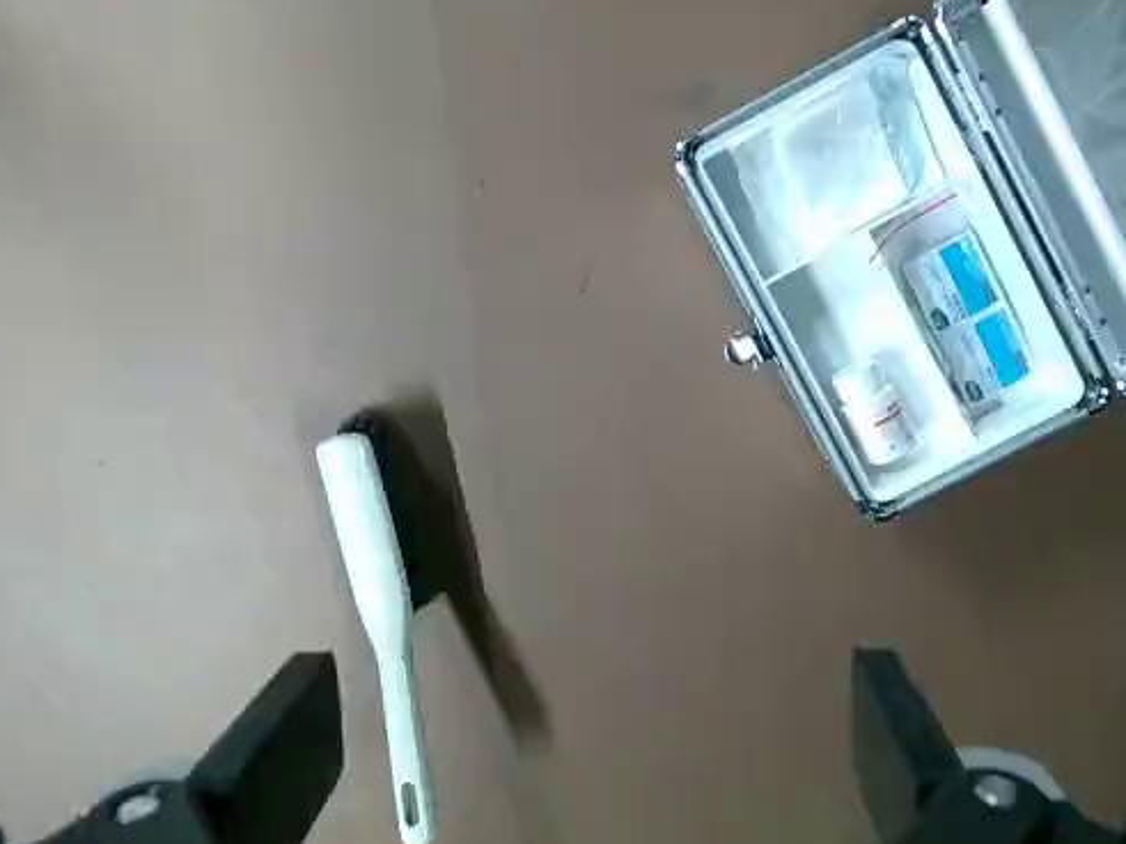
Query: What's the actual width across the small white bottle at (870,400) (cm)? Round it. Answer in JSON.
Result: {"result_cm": 3}
